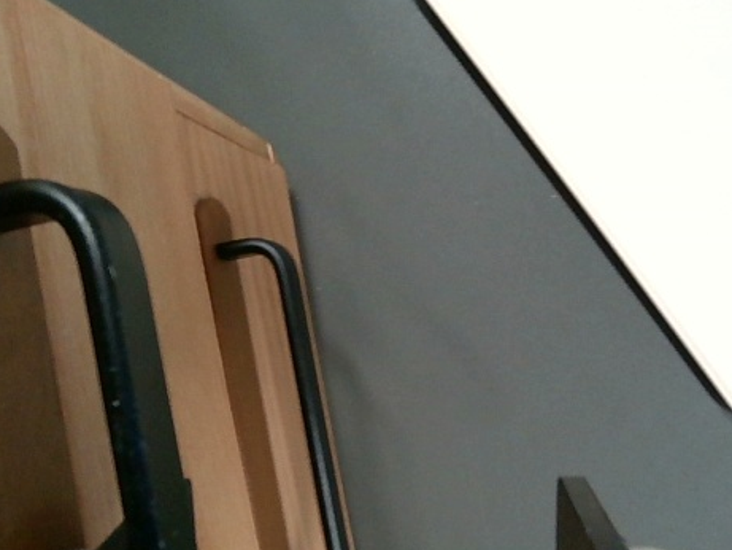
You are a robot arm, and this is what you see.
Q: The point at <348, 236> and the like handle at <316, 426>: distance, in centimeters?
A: 16.3cm.
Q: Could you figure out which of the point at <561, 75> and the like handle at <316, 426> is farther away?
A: The point at <561, 75>.
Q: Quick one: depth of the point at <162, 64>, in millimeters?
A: 424mm.
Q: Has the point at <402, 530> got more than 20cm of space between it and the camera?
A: Yes.
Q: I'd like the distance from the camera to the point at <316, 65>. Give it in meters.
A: 0.400m.
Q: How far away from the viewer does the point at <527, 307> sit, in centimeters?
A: 37.1cm.
